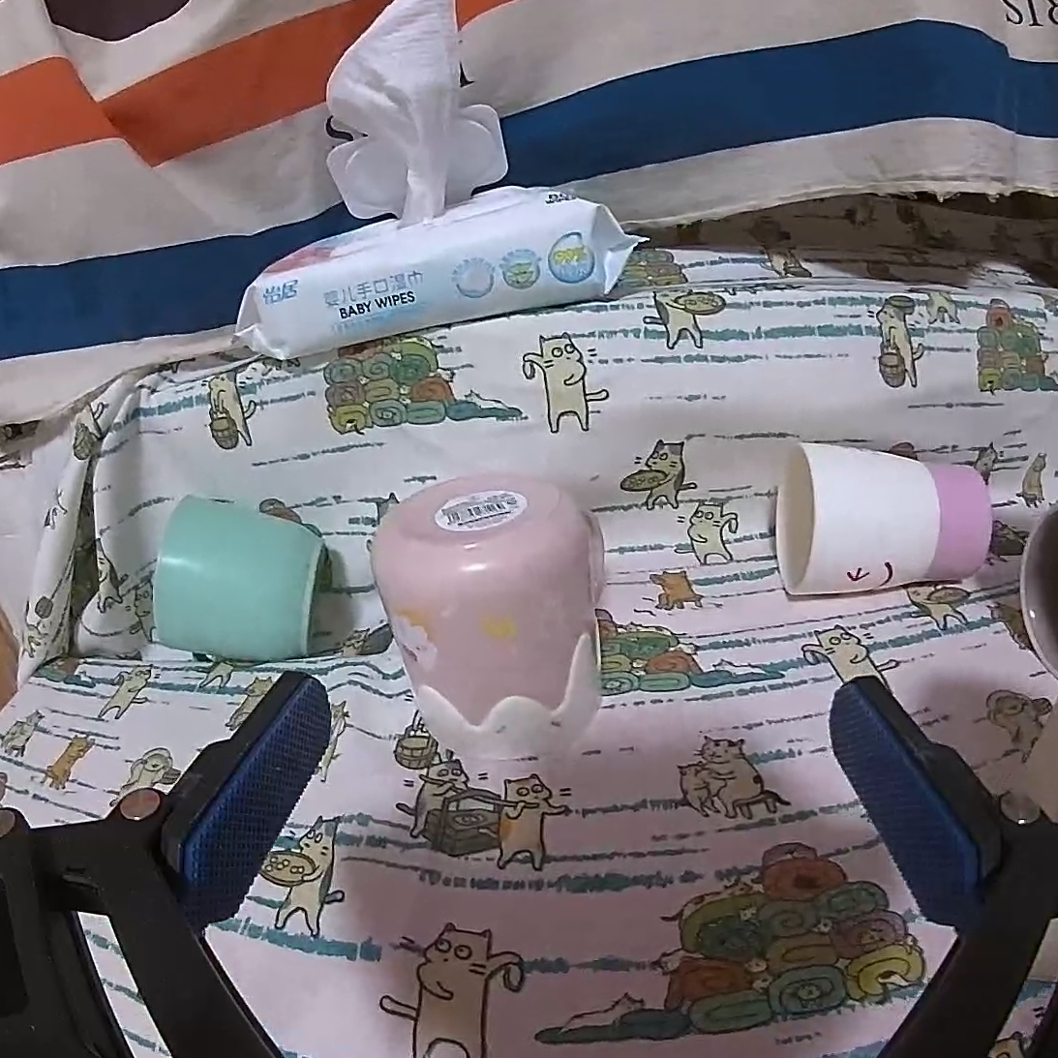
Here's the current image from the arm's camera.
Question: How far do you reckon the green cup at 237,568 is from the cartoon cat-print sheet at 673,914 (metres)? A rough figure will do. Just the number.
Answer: 0.26

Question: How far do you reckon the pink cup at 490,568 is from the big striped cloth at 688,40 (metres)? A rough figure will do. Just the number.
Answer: 0.34

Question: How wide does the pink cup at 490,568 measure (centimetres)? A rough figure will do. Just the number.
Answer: 8

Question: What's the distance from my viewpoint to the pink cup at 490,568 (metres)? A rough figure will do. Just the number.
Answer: 0.19

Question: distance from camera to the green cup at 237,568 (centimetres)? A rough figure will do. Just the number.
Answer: 28

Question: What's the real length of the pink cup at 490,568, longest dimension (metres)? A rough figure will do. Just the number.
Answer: 0.11

